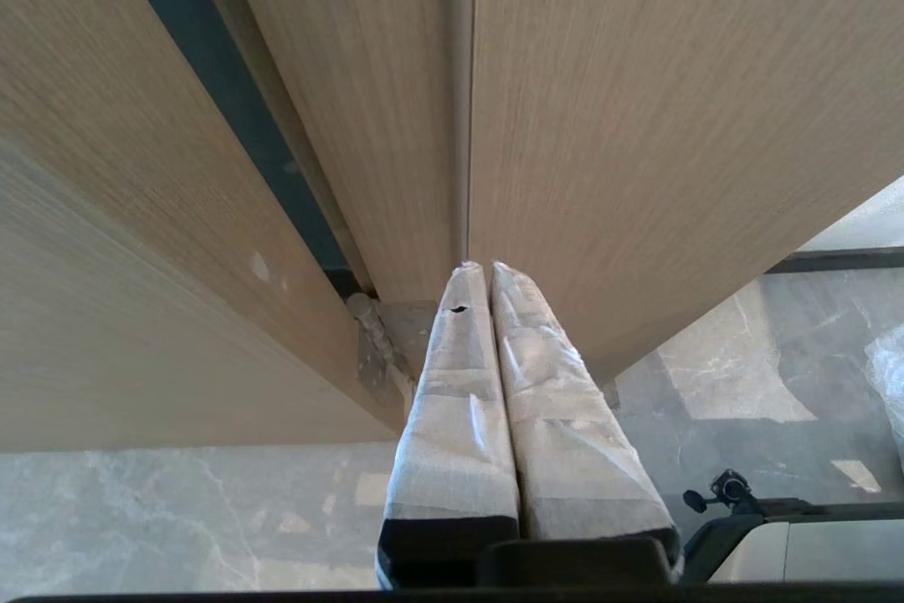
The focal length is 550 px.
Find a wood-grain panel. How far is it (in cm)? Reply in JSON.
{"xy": [639, 151], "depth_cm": 20.4}
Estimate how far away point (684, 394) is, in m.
0.70
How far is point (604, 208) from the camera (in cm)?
24.6
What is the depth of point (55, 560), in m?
0.66
